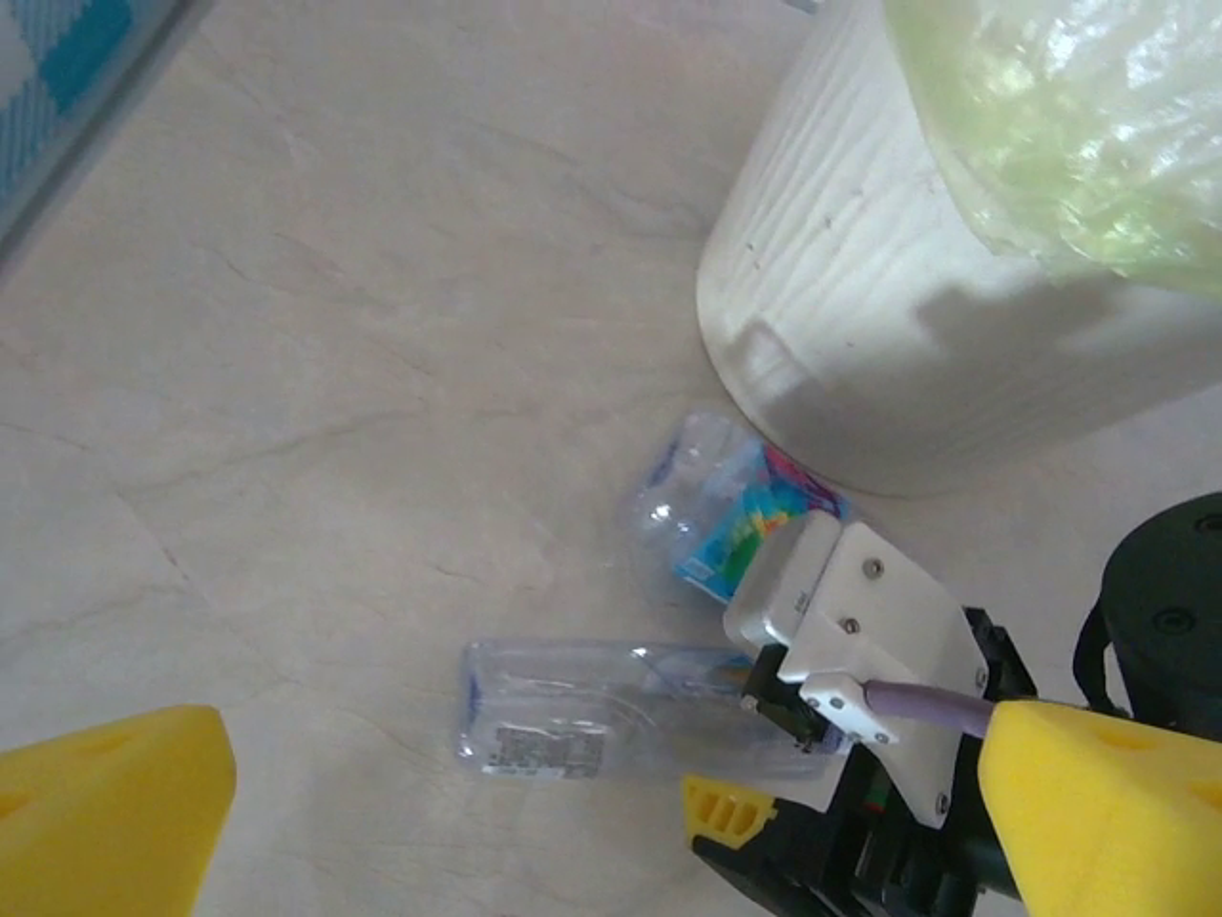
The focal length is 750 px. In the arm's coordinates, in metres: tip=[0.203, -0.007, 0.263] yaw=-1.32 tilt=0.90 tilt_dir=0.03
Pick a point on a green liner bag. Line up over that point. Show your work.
Green liner bag: pixel (1070, 136)
Going straight down, the gripper lands at: (447, 778)
Offset right in the picture ≈ 0.128 m
Offset up in the picture ≈ 0.148 m
Picture right, in the arm's axes = (cos(yaw), sin(yaw)) = (cos(-1.32), sin(-1.32)) = (0.248, -0.969)
Picture up, in the arm's axes = (-sin(yaw), cos(yaw)) = (0.969, 0.248)
Move = offset right × picture right + offset up × picture up = 0.128 × (0.248, -0.969) + 0.148 × (0.969, 0.248) = (0.175, -0.087) m
Goal = tip + move = (0.203, -0.007) + (0.175, -0.087) = (0.378, -0.094) m
Distance to move = √(0.175² + (-0.087)²) = 0.195 m
Lined up before moving (within 0.02 m)? 0.195 ≥ 0.02, so no
